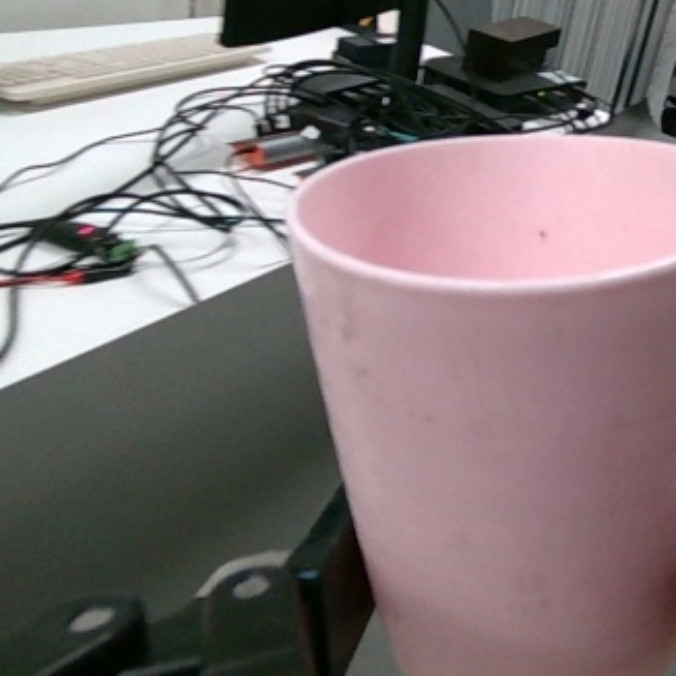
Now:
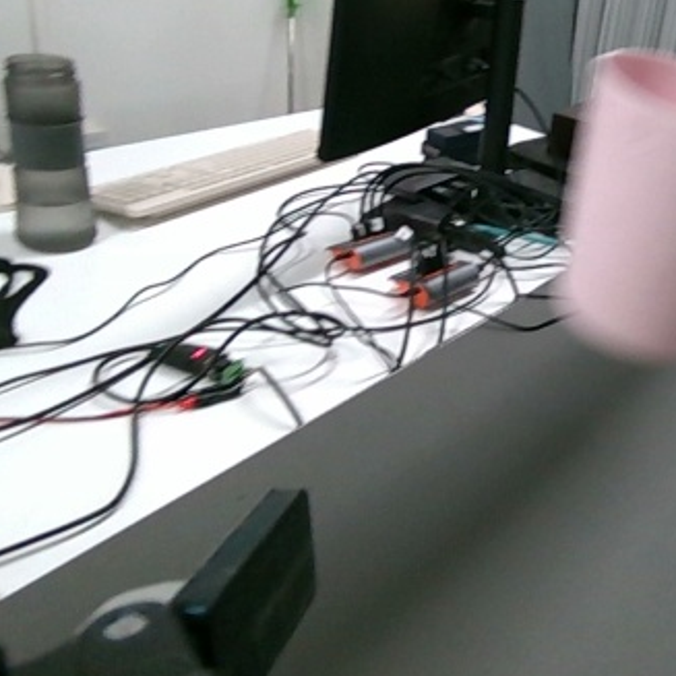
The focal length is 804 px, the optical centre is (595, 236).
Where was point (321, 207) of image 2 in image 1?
[222, 105]
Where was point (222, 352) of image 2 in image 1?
[111, 231]
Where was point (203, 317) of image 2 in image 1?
[91, 198]
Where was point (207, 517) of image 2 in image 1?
[94, 382]
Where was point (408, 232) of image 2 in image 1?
[315, 132]
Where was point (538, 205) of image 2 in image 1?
[451, 115]
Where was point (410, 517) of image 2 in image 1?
[309, 389]
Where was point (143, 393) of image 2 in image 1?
[23, 266]
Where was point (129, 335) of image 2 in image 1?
[8, 212]
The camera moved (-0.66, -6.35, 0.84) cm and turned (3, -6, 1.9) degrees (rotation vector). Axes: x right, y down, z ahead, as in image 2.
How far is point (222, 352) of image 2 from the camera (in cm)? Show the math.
In image 1: (111, 231)
Lens distortion: small
With the camera's turn undone = (111, 231) rotated by (-3, 6, -1.9) degrees = (219, 286)
Shift in y = 286 - 352 = -66 px
Pixels from centre = 286 - 236 = 50 px
Depth = (focal length · move down - pixels from centre · move ahead) / shift = (804 · (-6.35) - 50 · 0.84) / (-66) = (-5105.4 - 42) / (-66) = -5147.4 / (-66) = 78.0 cm
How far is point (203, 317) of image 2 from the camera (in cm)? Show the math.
In image 1: (91, 198)
Lens distortion: small
With the camera's turn undone = (91, 198) rotated by (-3, 6, -1.9) degrees = (201, 256)
Shift in y = 256 - 317 = -61 px
Pixels from centre = 256 - 236 = 20 px
Depth = (focal length · move down - pixels from centre · move ahead) / shift = (804 · (-6.35) - 20 · 0.84) / (-61) = (-5105.4 - 16.8) / (-61) = -5122.2 / (-61) = 84.0 cm
